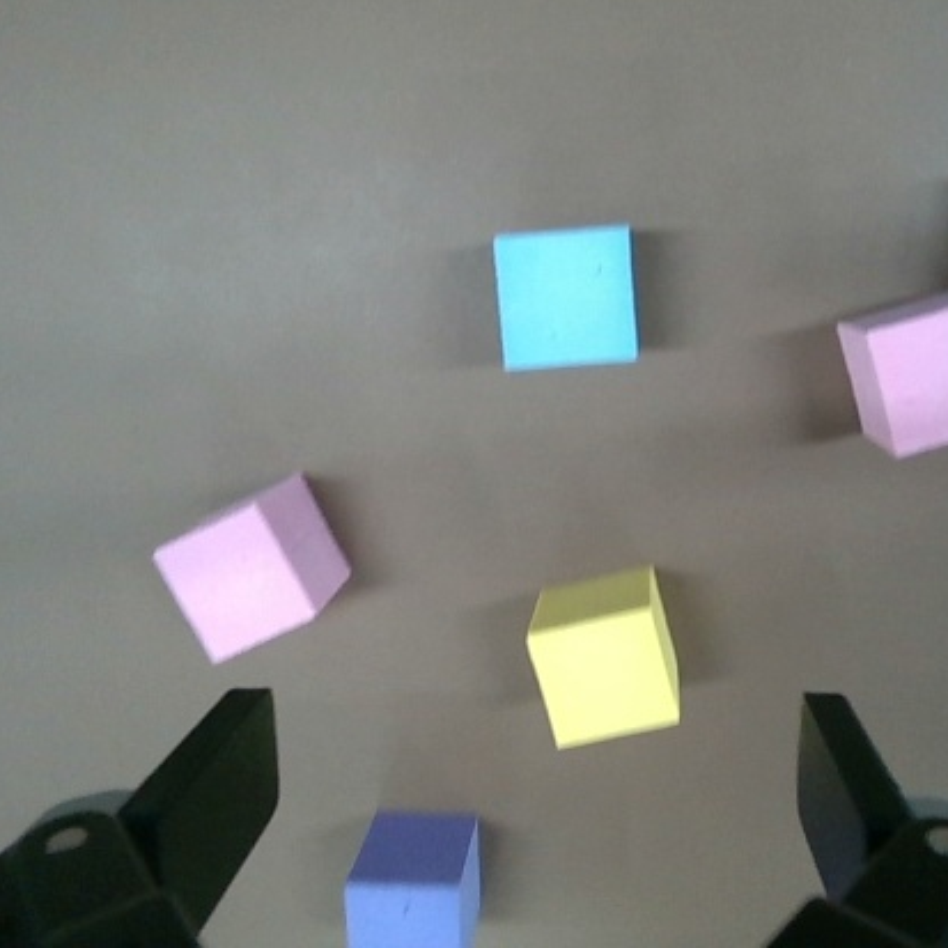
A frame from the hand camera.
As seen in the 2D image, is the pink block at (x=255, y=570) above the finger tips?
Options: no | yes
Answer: yes
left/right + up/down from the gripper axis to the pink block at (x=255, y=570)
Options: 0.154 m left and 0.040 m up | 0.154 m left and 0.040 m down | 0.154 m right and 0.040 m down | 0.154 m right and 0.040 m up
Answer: 0.154 m left and 0.040 m down
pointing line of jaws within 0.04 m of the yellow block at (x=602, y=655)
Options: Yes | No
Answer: No
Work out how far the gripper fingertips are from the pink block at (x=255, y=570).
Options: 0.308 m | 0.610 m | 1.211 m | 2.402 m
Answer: 0.308 m
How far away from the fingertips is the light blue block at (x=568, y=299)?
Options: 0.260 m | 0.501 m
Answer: 0.260 m
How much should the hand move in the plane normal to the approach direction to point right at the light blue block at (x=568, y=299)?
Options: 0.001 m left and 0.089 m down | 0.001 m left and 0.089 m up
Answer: 0.001 m left and 0.089 m up
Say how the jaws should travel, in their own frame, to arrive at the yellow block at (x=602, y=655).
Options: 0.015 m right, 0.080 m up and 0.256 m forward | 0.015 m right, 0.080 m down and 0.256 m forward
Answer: 0.015 m right, 0.080 m down and 0.256 m forward
